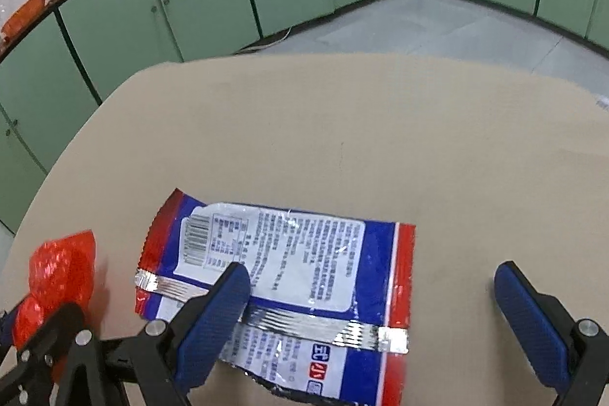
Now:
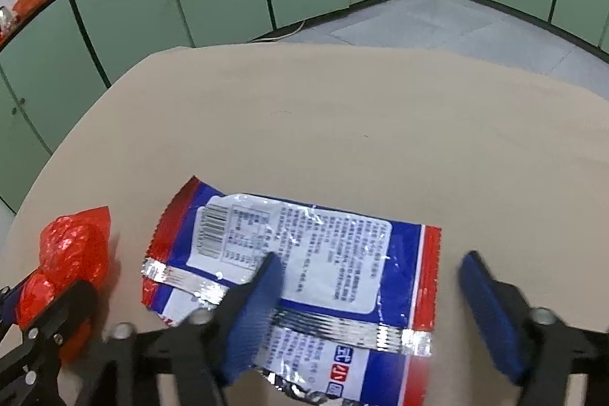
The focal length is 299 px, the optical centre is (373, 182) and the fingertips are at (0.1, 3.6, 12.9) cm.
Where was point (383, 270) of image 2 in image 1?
[358, 268]
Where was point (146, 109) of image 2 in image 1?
[134, 126]
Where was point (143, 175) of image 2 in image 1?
[132, 191]
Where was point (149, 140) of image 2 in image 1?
[138, 157]
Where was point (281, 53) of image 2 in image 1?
[263, 65]
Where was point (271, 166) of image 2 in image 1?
[251, 174]
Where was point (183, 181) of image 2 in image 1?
[167, 194]
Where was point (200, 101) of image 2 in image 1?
[185, 114]
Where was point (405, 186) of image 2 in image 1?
[381, 186]
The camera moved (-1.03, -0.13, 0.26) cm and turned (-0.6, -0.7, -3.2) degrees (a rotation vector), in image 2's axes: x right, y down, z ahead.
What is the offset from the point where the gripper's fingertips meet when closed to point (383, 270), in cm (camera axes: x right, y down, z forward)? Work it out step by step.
Match in image 1: (358, 268)
Lens distortion: small
Without the rotation = (358, 268) rotated by (0.6, 0.7, 3.2) degrees = (357, 264)
Shift in x = 357 - 383 = -26 px
Pixels from centre = 357 - 373 = -16 px
Depth = (focal length × move right - pixels from centre × move ahead) / shift = (299 × (-1.03) - (-16) × 0.26) / (-26) = (-307.97 - (-4.16)) / (-26) = -303.81 / (-26) = 11.7 cm
Right of the camera ≈ 0.4 cm
Down from the camera ≈ 3.6 cm
Offset = (right, down, depth) - fingertips = (0.4, 3.6, 11.7) - (0.1, 3.6, 12.9) = (0.3, 0.0, -1.2) cm
Would the fingertips close on that exact spot? yes
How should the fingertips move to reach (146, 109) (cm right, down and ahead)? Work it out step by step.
Match in image 1: (134, 126)
Lens distortion: too large to triangulate
Depth ≈ 20.2 cm
Right of the camera ≈ -20.1 cm
Down from the camera ≈ -6.5 cm
Offset = (right, down, depth) - fingertips = (-20.1, -6.5, 20.2) - (0.1, 3.6, 12.9) = (-20.2, -10.1, 7.3) cm
Would the fingertips close on that exact spot? no
